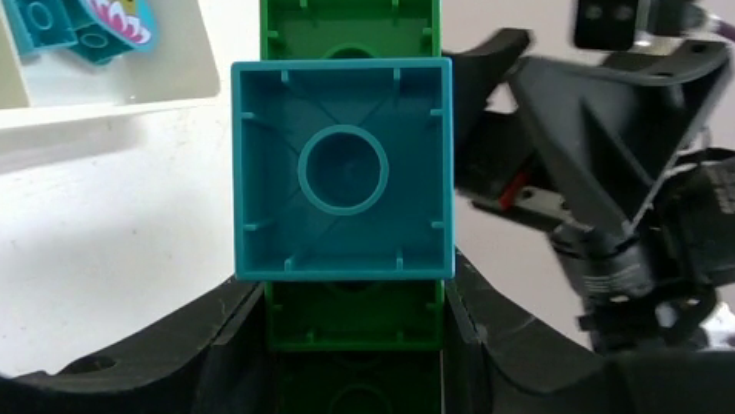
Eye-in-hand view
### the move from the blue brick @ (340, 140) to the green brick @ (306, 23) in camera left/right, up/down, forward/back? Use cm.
left 1; up 2; forward 1

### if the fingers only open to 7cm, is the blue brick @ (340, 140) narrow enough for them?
Yes.

